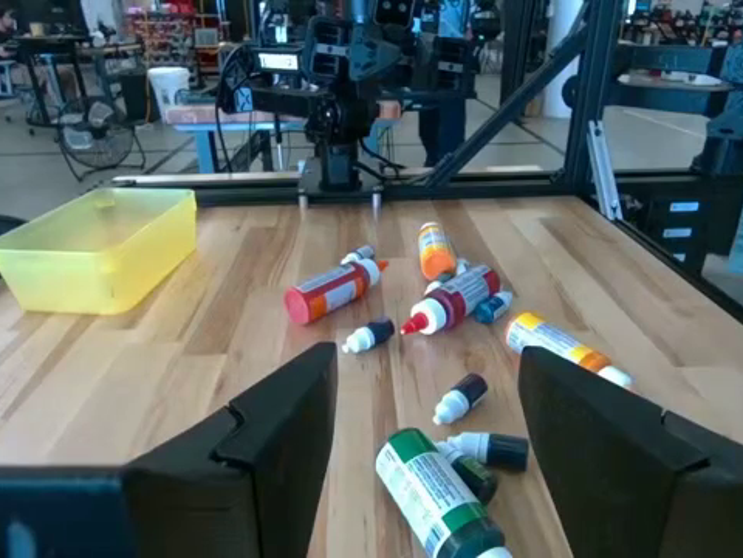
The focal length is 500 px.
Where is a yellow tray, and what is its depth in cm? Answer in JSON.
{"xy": [87, 258], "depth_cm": 43.0}
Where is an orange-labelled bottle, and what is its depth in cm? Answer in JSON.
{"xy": [438, 258], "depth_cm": 51.5}
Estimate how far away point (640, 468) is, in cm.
6.5
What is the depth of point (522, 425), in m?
0.337
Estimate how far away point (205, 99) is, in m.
1.728
